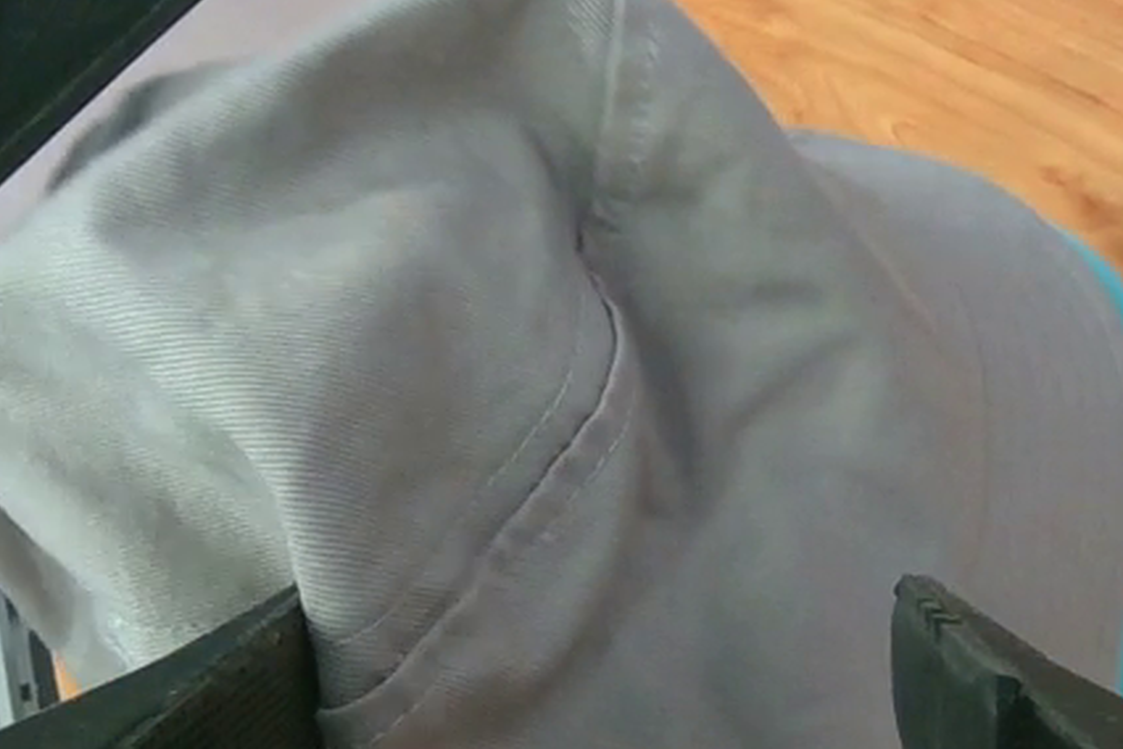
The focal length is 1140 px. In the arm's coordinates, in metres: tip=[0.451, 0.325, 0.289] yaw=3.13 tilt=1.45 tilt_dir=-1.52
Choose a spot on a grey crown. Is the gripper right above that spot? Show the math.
Grey crown: at (615, 357)
Where the gripper would land: (621, 603)
Offset right in the picture ≈ 0.008 m
Offset up in the picture ≈ 0.026 m
Picture right, in the arm's axes = (cos(yaw), sin(yaw)) = (cos(3.13), sin(3.13)) = (-1.000, 0.012)
Picture up, in the arm's axes = (-sin(yaw), cos(yaw)) = (-0.012, -1.000)
Move = offset right × picture right + offset up × picture up = 0.008 × (-1.000, 0.012) + 0.026 × (-0.012, -1.000) = (-0.008, -0.026) m
Goal = tip + move = (0.451, 0.325) + (-0.008, -0.026) = (0.443, 0.299) m
Distance to move = √((-0.008)² + (-0.026)²) = 0.027 m
Lined up (within 0.02 m)? 0.027 ≥ 0.02, so no
